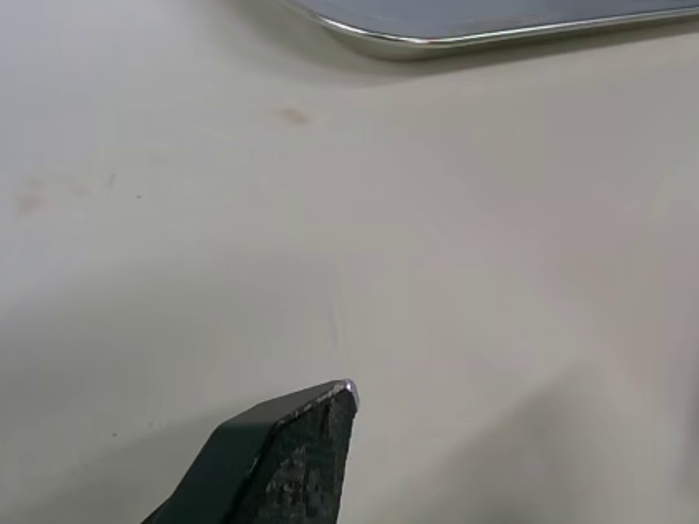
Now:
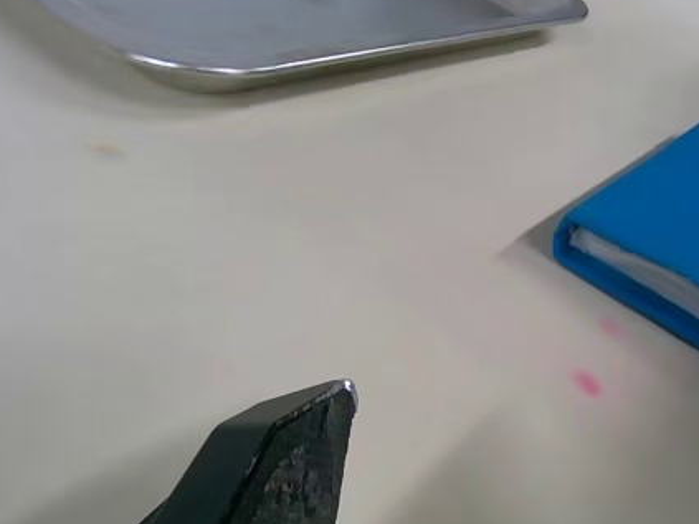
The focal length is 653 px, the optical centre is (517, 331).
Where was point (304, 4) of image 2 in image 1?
out of view
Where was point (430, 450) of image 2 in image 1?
[586, 470]
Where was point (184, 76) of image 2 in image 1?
[370, 43]
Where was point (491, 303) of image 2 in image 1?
[661, 311]
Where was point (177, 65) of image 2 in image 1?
[365, 32]
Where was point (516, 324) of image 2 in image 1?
[686, 338]
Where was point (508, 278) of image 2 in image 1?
[680, 285]
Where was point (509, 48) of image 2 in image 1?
[696, 28]
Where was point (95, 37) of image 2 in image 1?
[294, 0]
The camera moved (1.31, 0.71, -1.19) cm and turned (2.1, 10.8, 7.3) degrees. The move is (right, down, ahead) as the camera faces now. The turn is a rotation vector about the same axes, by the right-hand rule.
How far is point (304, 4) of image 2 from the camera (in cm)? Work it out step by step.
In image 1: out of view, so can't triangulate
Depth by eye ≈ 34.3 cm
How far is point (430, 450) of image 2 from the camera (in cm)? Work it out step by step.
In image 1: (586, 470)
Lens distortion: small
Without the rotation = (586, 470) rotated by (-2.1, -10.8, -7.3) degrees = (482, 492)
Shift in x = 482 − 430 = 52 px
Pixels from centre = 482 − 517 = -35 px
Depth = (focal length × move right − pixels from centre × move ahead) / shift = (653 × 1.31 − (-35) × (-1.19)) / 52 = (855.43 − 41.65) / 52 = 813.78 / 52 = 15.6 cm
